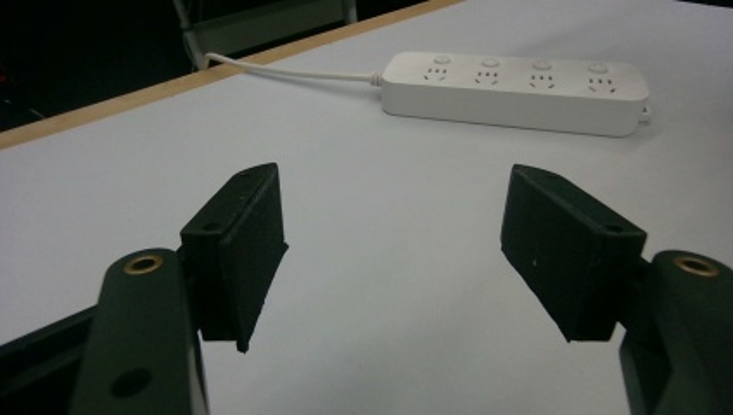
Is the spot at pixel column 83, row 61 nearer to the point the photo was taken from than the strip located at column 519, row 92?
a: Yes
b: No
b
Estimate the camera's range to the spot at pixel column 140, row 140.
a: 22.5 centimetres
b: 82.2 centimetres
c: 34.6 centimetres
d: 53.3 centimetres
c
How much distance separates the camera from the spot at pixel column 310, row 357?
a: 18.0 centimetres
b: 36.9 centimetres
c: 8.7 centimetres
a
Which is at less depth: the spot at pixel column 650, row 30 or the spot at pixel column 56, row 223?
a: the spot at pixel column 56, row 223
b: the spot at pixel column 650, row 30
a
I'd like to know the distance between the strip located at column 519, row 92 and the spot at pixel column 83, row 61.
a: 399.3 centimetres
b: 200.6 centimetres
b
